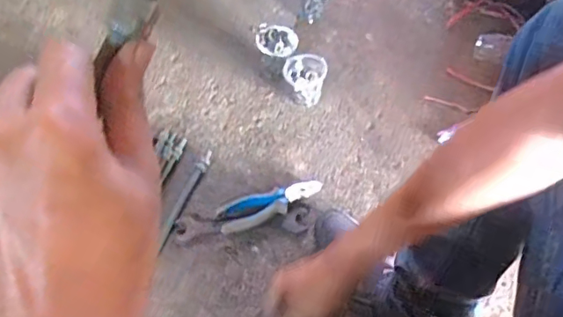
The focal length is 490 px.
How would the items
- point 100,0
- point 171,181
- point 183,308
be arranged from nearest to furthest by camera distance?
1. point 183,308
2. point 171,181
3. point 100,0

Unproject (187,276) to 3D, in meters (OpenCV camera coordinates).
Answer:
(-0.140, 0.175, 0.730)

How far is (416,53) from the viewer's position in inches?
41.19

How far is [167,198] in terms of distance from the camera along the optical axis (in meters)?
0.779

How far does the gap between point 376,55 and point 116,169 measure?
90.7cm

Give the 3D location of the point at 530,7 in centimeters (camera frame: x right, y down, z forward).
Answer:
(55.7, -33.7, 110.6)

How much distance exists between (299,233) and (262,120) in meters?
0.231

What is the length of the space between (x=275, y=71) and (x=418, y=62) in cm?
31.0

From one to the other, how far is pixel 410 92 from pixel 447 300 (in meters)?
0.486

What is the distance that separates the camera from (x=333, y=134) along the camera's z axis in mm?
894

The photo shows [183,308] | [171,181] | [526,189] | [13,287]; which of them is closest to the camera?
[13,287]

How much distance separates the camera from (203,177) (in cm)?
80.9

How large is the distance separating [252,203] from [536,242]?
453mm

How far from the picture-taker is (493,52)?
1021 mm

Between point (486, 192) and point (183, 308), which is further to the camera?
point (183, 308)

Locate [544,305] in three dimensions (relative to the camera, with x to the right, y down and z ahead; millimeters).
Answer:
(210, 117, 395)

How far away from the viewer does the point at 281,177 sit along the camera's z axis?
32.87 inches

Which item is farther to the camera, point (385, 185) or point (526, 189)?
point (385, 185)

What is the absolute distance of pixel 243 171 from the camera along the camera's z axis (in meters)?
0.831

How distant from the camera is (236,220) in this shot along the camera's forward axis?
771 mm

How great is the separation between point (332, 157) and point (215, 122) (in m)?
0.219

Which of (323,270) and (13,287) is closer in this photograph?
(13,287)

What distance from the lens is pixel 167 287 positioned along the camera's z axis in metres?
0.718
